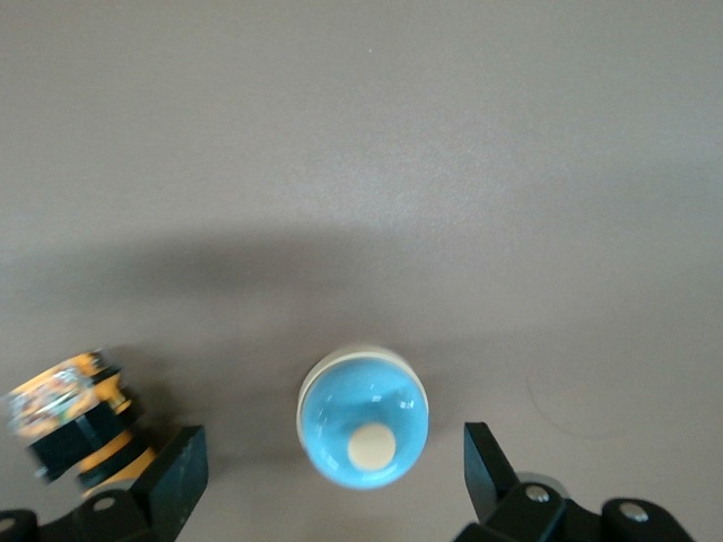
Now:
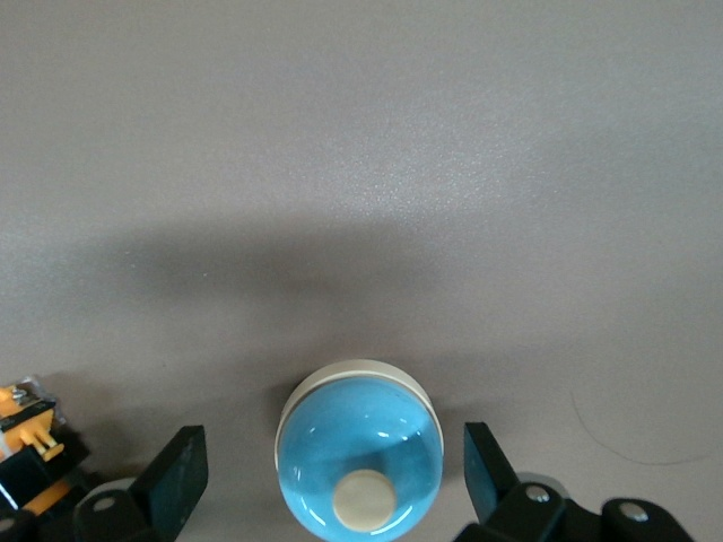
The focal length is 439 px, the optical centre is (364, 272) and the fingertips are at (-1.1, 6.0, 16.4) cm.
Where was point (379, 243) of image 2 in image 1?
[385, 255]
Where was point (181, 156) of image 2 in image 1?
[235, 178]
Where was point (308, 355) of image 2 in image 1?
[324, 340]
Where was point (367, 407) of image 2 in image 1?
[374, 379]
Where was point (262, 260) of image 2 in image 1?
[293, 263]
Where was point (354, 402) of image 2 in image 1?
[363, 376]
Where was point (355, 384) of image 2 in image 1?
[363, 363]
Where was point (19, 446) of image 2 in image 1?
[98, 401]
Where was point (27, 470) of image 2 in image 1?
[104, 419]
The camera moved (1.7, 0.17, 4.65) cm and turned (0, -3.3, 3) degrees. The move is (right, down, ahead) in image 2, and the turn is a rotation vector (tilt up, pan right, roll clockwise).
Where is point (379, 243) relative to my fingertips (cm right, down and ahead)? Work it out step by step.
Same point in image 1: (385, 255)
Lens distortion: small
Corrected for the turn = (385, 255) rotated by (0, 3.3, -3) degrees = (410, 253)
Shift in x = 410 - 379 = 31 px
Pixels from centre = 410 - 364 = 46 px
Depth = (focal length * move right - pixels from centre * move ahead) / shift = (439 * 1.7 - 46 * 4.65) / 31 = (746.3 - 213.9) / 31 = 532.4 / 31 = 17.2 cm
Right of the camera = (x - centre x) * depth / focal length = (379 - 364) * 17.2 / 439 = 0.6 cm
Down from the camera = (y - centre y) * depth / focal length = (243 - 272) * 17.2 / 439 = -1.1 cm
From the fingertips = (right, down, depth) - fingertips = (0.6, -1.1, 17.2) - (-1.1, 6.0, 16.4) = (1.7, -7.1, 0.8) cm
If I closed now, would that point be between the fingertips? no
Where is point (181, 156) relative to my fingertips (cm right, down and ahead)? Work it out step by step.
Same point in image 1: (235, 178)
Lens distortion: small
Corrected for the turn = (235, 178) rotated by (0, 3.3, -3) degrees = (257, 186)
Shift in x = 257 - 181 = 76 px
Pixels from centre = 257 - 364 = -107 px
Depth = (focal length * move right - pixels from centre * move ahead) / shift = (439 * 1.7 - (-107) * 4.65) / 76 = (746.3 - (-497.55)) / 76 = 1243.85 / 76 = 16.4 cm
Right of the camera = (x - centre x) * depth / focal length = (181 - 364) * 16.4 / 439 = -6.8 cm
Down from the camera = (y - centre y) * depth / focal length = (156 - 272) * 16.4 / 439 = -4.3 cm
From the fingertips = (right, down, depth) - fingertips = (-6.8, -4.3, 16.4) - (-1.1, 6.0, 16.4) = (-5.7, -10.3, 0.0) cm
If I closed now, would that point be between the fingertips? no
